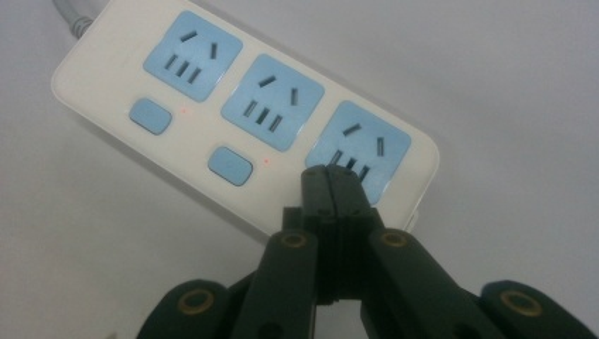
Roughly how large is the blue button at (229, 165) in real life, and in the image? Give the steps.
Actual span ≈ 1.8 cm
Edges: (212, 154), (247, 177)
Span in pixels = √((247 - 212)² + (177 - 154)²) = 42 px
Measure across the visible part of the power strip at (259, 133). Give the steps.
Actual span ≈ 16.5 cm
Edges: (85, 35), (410, 219)
Span in pixels = √((410 - 85)² + (219 - 35)²) = 373 px
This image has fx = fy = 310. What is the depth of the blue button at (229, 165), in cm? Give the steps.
Depth = focal length · actual span / span in pixels = 310 · 1.8 / 42 = 13.3 cm
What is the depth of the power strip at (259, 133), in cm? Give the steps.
Depth = focal length · actual span / span in pixels = 310 · 16.5 / 373 = 13.7 cm
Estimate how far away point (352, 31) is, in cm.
16.9
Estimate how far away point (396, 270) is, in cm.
6.1
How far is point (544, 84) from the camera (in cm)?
16.3
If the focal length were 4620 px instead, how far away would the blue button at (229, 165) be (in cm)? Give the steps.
Depth = focal length · actual span / span in pixels = 4620 · 1.8 / 42 = 198.0 cm
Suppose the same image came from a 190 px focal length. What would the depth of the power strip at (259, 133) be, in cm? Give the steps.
Depth = focal length · actual span / span in pixels = 190 · 16.5 / 373 = 8.4 cm
